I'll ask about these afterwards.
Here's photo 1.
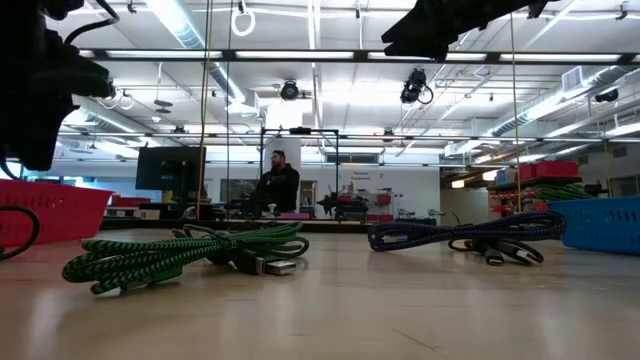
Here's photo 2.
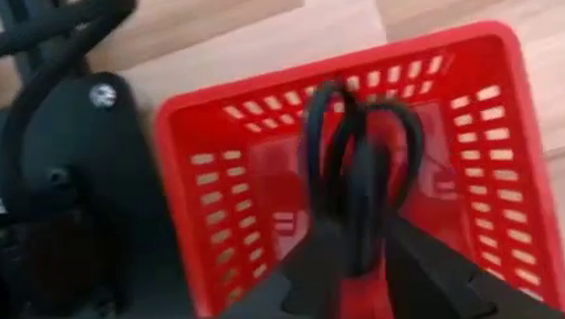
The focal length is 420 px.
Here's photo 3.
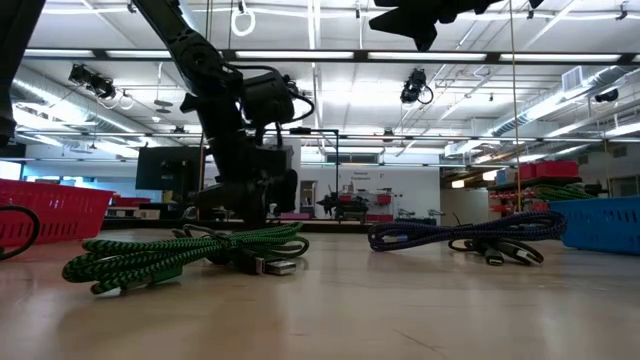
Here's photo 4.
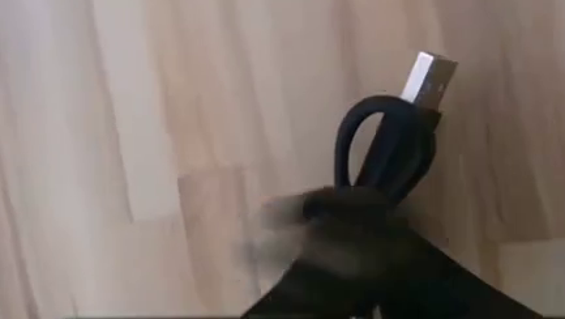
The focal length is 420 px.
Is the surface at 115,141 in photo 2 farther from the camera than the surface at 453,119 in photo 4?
Yes.

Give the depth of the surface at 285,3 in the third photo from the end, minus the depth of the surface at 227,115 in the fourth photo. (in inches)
2.4

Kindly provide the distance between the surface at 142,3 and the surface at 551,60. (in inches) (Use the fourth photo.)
4.5

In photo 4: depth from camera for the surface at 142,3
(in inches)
5.2

